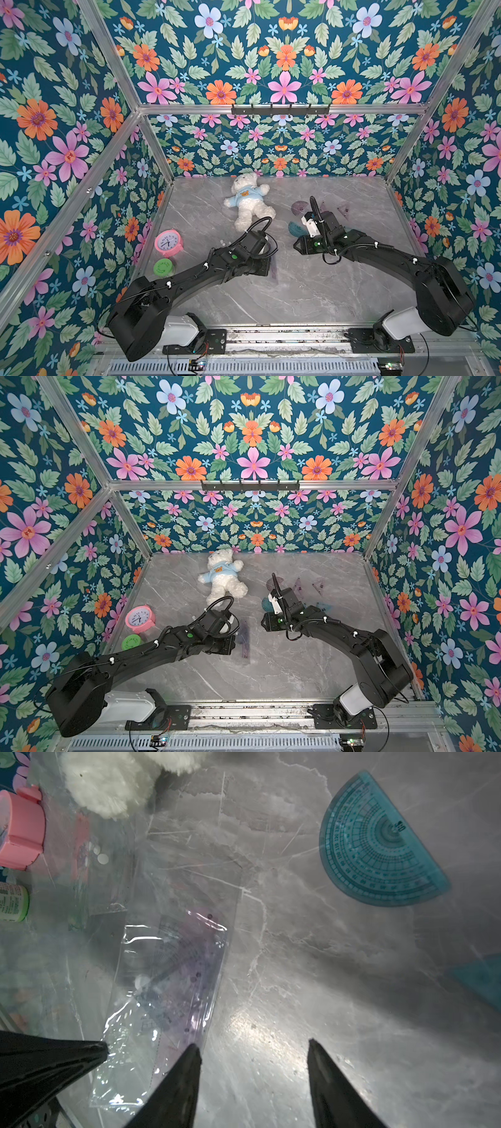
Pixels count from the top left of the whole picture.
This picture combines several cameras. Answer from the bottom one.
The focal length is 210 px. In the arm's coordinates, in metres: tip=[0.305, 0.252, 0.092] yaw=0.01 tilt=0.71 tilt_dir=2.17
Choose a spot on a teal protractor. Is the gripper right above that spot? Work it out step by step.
Teal protractor: pixel (383, 846)
Going straight down, the gripper lands at: (293, 1013)
Gap right in the picture: about 0.067 m
Gap up in the picture: about 0.114 m
Picture right, in the arm's axes = (cos(yaw), sin(yaw)) = (cos(0.01), sin(0.01)) = (1.000, 0.010)
Picture up, in the arm's axes = (-sin(yaw), cos(yaw)) = (-0.010, 1.000)
Move = gap right * picture right + gap up * picture up = 0.067 * (1.000, 0.010) + 0.114 * (-0.010, 1.000) = (0.066, 0.115) m
New position = tip + move = (0.305, 0.252) + (0.066, 0.115) = (0.371, 0.367) m
Distance to move = sqrt(0.066^2 + 0.115^2) = 0.133 m
Lined up (within 0.02 m)? 0.133 >= 0.02, so no
